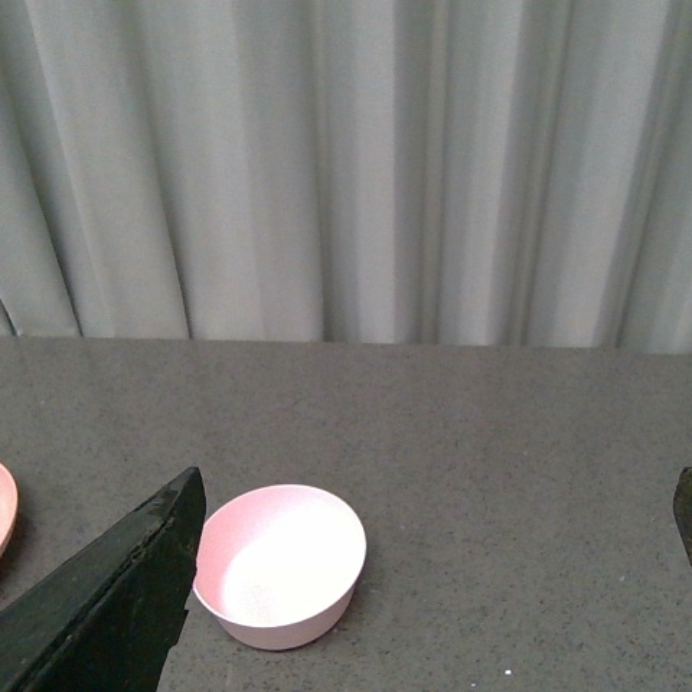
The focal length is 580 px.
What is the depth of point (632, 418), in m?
0.601
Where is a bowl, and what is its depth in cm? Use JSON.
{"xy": [283, 548], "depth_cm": 44.7}
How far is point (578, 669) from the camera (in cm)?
36.6
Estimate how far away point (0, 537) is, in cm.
45.2
